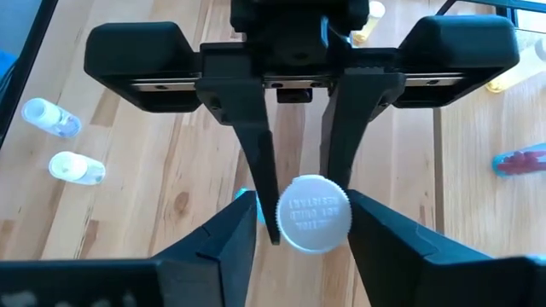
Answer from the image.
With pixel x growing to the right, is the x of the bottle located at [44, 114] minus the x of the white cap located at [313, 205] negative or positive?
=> negative
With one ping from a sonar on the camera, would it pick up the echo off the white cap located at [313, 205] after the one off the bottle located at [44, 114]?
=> no
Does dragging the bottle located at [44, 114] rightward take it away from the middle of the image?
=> no
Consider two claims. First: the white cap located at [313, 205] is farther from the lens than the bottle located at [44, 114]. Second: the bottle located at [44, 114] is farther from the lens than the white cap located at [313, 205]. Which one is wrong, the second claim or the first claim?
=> the first claim
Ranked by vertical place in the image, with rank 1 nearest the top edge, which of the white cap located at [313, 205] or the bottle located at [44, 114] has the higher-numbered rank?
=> the white cap
